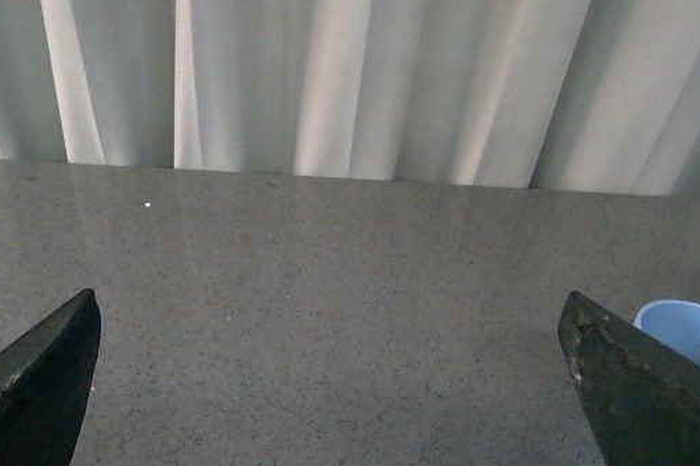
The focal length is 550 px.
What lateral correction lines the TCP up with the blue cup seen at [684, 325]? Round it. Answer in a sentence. Lining my fingers up with the blue cup seen at [684, 325] takes a sideways move of 26 cm right.
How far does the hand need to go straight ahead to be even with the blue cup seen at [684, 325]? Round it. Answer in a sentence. For the fingertips to be even with the blue cup seen at [684, 325], the arm must advance 19 cm.
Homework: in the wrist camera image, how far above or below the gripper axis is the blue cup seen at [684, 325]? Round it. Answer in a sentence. In gripper coordinates, the vertical delta from the gripper's pointing axis to the blue cup seen at [684, 325] is 18 cm down.
